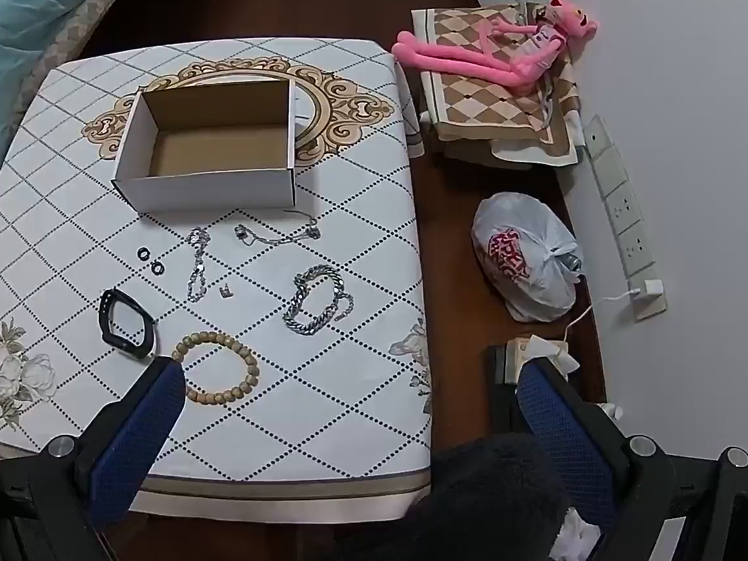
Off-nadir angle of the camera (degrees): 20 deg
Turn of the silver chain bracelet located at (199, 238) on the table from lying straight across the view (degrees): 87 deg
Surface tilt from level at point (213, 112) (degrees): 86 deg
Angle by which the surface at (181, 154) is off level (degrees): 1 deg
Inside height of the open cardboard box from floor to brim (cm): 6.9 centimetres
